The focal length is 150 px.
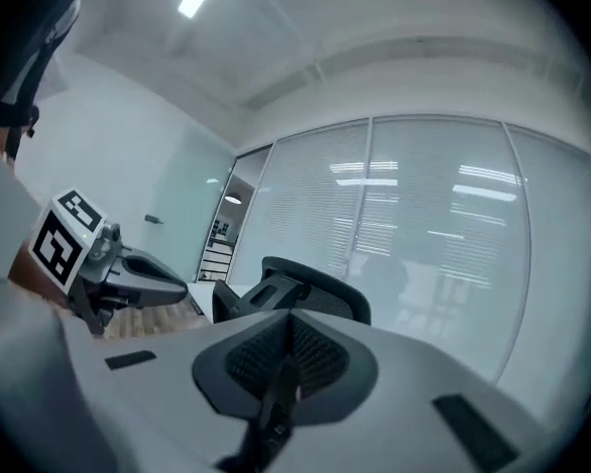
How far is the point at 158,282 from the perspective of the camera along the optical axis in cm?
14.6

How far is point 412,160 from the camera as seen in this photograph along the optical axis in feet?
2.477

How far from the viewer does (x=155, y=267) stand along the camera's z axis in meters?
0.160

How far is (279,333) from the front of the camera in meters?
0.093

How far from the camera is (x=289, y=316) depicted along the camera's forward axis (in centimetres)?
9.9

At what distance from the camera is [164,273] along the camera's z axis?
16.3cm

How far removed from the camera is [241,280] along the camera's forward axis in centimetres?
134.2
